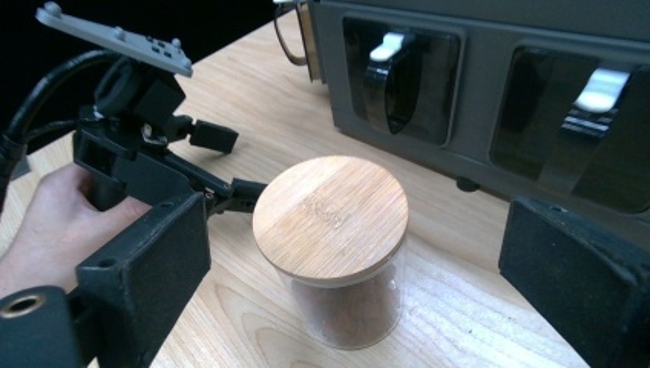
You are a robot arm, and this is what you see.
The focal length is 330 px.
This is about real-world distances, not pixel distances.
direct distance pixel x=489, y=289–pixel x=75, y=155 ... 10.2 in
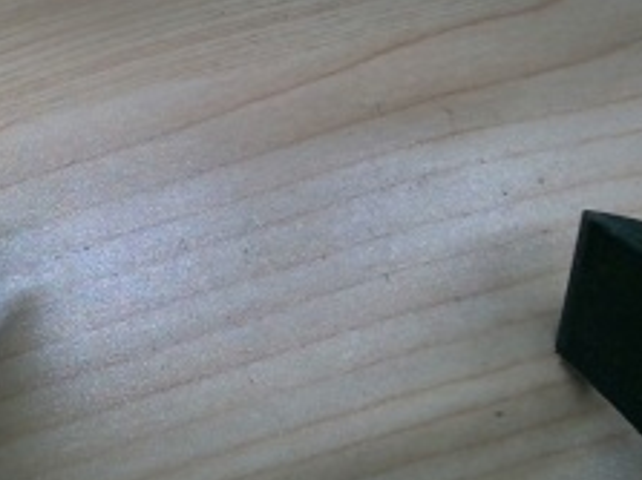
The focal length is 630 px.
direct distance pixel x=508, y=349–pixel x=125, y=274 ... 2.4 in
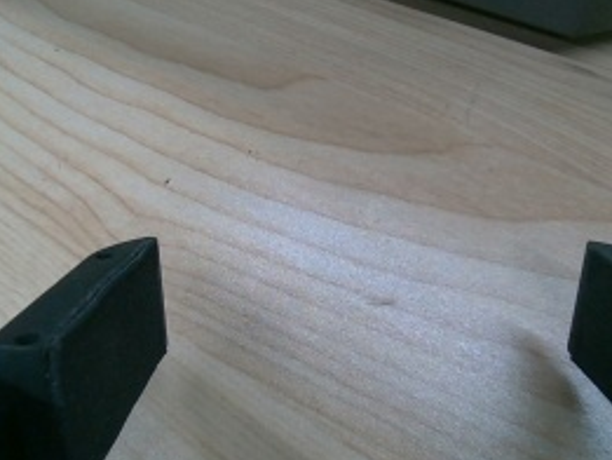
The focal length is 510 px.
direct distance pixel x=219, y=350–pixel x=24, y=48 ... 5.2 in
